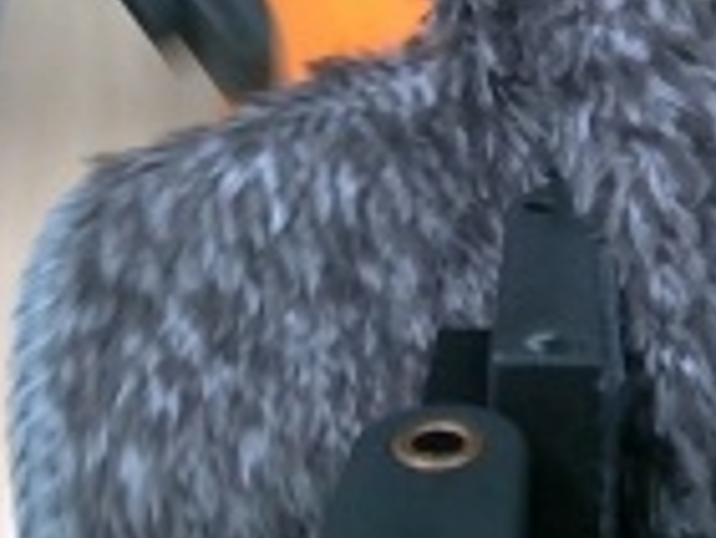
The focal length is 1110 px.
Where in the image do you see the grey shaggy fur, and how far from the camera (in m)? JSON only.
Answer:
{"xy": [622, 88], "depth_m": 0.089}

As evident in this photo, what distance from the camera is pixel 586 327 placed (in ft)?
0.24

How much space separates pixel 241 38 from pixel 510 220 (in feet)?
0.24

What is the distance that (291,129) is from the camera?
0.10 meters

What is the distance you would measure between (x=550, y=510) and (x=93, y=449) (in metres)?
0.04

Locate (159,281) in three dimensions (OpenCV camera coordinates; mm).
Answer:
(-16, 1, 98)

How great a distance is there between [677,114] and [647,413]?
0.03 metres

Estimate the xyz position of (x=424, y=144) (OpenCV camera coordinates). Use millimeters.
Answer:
(6, -11, 98)

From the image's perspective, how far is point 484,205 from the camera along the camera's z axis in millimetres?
94

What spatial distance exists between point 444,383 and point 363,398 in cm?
1.1

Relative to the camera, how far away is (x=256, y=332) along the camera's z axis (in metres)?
0.09

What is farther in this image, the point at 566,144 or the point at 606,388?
the point at 566,144

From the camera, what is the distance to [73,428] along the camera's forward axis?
0.10 metres

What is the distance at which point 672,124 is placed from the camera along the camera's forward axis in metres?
0.09

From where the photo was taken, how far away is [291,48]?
0.16 metres

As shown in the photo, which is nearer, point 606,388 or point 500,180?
point 606,388

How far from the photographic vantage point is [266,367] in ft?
0.31
